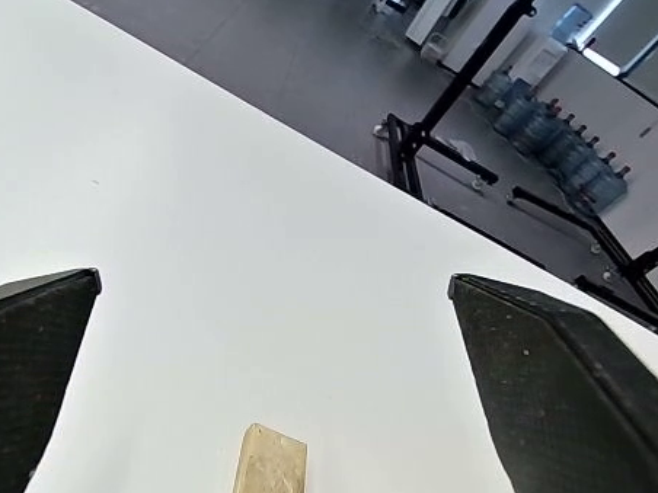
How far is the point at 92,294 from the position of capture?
88 mm

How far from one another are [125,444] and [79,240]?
0.10 metres

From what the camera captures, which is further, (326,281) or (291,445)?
(326,281)

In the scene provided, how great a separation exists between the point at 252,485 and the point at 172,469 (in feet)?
0.10

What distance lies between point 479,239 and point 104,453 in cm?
38.8

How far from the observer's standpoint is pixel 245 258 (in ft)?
0.83

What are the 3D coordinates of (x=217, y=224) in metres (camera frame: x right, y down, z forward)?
(-0.067, -0.013, 0.259)

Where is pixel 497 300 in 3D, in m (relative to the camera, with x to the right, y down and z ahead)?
(0.030, 0.010, 0.084)

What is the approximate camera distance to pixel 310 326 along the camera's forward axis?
244mm

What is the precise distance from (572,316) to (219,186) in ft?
0.81

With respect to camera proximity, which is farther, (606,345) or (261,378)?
(261,378)

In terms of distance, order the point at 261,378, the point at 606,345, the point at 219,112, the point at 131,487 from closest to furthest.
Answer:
the point at 606,345 < the point at 131,487 < the point at 261,378 < the point at 219,112

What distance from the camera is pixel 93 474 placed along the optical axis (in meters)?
0.14

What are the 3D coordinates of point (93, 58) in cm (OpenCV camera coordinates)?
(-17.1, -13.7, 30.8)

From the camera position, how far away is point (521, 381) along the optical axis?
0.08 metres

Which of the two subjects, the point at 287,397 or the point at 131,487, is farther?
the point at 287,397

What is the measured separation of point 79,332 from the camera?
84 millimetres

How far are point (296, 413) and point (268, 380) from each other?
0.064 feet

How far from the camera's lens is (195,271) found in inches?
8.87

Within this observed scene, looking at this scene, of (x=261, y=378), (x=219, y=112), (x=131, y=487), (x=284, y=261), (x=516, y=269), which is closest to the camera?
(x=131, y=487)

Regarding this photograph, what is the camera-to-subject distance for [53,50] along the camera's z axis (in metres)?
0.29

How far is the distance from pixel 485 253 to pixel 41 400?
1.351ft

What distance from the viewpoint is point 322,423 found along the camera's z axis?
204 millimetres
